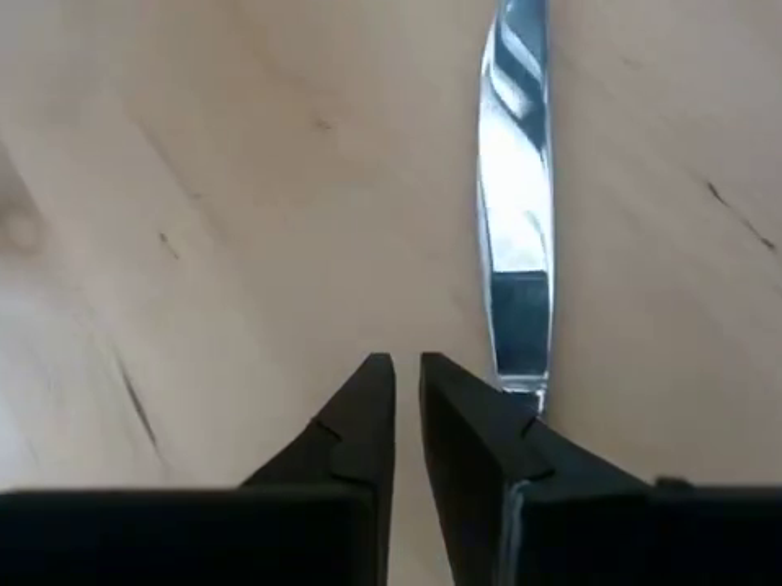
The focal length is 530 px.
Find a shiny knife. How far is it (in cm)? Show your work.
Location: (516, 195)
Edge pixels: (477, 207), (552, 205)
Size in pixels = √((552 - 477)² + (207 - 205)²) = 75 px
Physical size ≈ 1.9 cm
Distance = focal length × physical size / size in pixels = 530 × 1.9 / 75 = 13.4 cm
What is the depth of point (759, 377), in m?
0.121
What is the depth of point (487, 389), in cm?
8.5
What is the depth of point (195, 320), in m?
0.164
